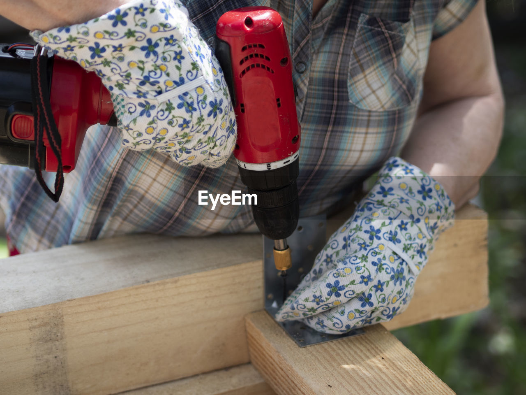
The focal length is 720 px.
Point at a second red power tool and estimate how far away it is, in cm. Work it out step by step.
Location: (263, 118)
Opposite edges: (249, 7), (284, 270)
Size in the image = √((284 - 249)² + (270 - 7)²) = 265 px
Physical size ≈ 21.3 cm
Depth = focal length × physical size / size in the image = 720 × 21.3 / 265 = 57.9 cm
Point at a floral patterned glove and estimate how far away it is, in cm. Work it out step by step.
Location: (374, 254)
Opposite edges: (314, 328), (434, 181)
Size in the image = √((434 - 314)² + (328 - 181)²) = 190 px
Physical size ≈ 16.5 cm
Depth = focal length × physical size / size in the image = 720 × 16.5 / 190 = 62.5 cm
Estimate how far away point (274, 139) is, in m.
0.579
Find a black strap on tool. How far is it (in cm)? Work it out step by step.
Location: (44, 122)
Opposite edges: (36, 46), (54, 201)
Size in the image = √((54 - 36)² + (201 - 46)²) = 156 px
Physical size ≈ 11.7 cm
Depth = focal length × physical size / size in the image = 720 × 11.7 / 156 = 54.0 cm
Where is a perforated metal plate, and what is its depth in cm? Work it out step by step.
Location: (298, 269)
Opposite edges: (300, 218), (300, 346)
Size in the image = 346 - 218 = 128 px
Physical size ≈ 12.0 cm
Depth = focal length × physical size / size in the image = 720 × 12.0 / 128 = 67.5 cm
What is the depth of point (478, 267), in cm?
76.6
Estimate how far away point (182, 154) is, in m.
0.580
